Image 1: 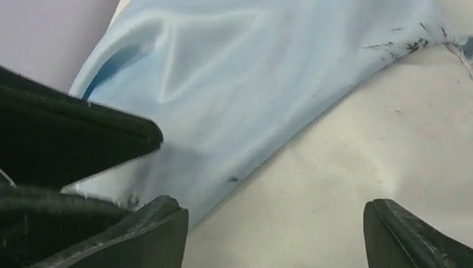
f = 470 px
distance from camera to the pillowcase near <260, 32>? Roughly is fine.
25 cm

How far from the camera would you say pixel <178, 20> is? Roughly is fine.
27 cm

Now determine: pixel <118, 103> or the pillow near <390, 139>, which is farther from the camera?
pixel <118, 103>

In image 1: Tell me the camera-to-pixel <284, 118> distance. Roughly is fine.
21 cm

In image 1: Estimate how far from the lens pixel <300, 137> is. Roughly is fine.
21 cm

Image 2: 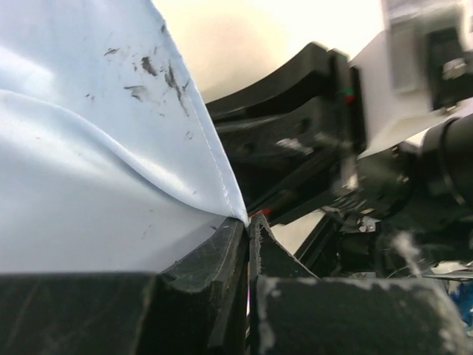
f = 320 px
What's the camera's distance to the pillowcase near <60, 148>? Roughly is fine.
15 cm

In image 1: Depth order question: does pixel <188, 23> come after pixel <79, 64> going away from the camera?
no

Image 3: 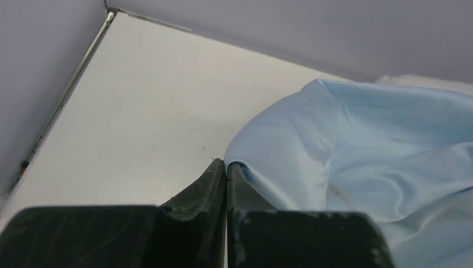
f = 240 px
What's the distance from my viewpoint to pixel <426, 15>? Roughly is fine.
45 cm

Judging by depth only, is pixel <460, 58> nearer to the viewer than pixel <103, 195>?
no

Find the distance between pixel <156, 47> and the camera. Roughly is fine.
57 cm

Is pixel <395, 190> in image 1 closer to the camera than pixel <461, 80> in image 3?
yes

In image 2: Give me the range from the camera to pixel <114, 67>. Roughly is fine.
15 cm

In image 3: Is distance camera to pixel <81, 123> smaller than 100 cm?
yes

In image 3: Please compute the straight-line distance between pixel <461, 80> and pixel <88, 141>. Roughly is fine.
85 cm

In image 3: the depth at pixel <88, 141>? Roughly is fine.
46 cm

